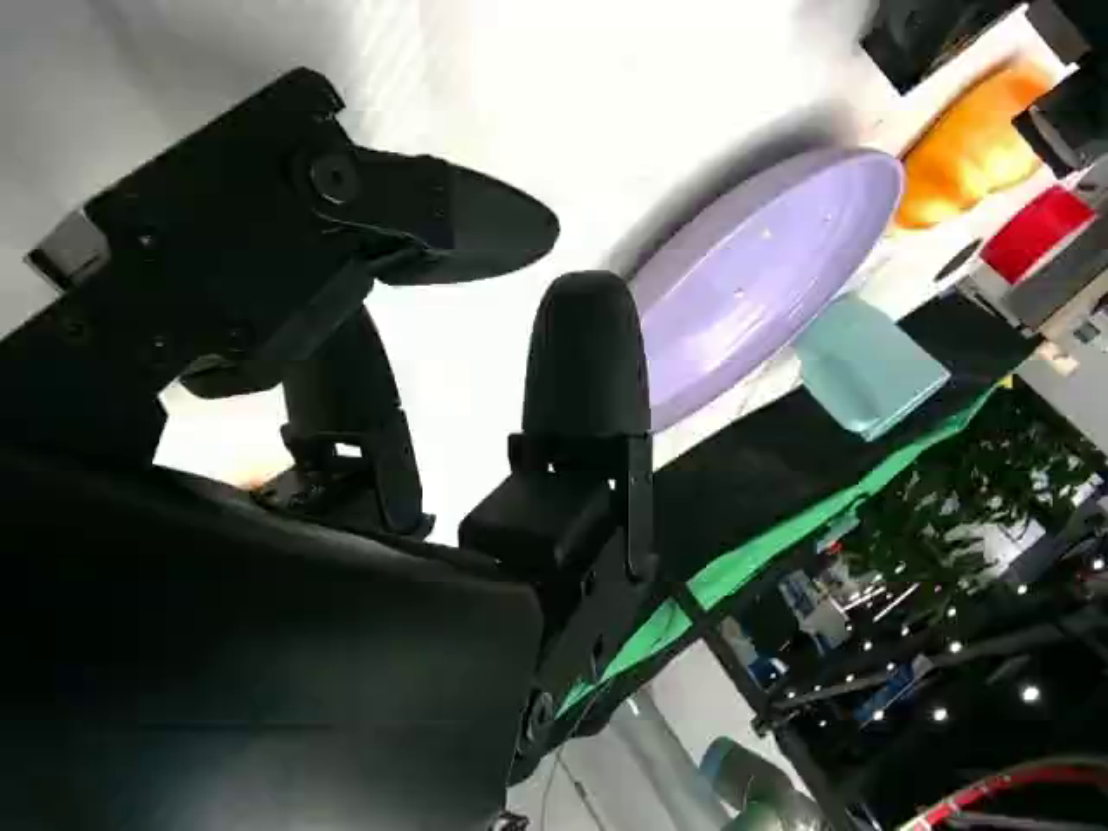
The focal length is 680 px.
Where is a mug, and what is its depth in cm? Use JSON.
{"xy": [866, 364], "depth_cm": 49.8}
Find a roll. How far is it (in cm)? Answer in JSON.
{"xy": [970, 148], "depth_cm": 34.2}
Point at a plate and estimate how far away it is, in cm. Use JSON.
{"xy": [762, 277], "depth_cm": 37.0}
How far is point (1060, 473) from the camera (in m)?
3.898
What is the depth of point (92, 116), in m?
0.120
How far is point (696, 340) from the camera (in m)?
0.385
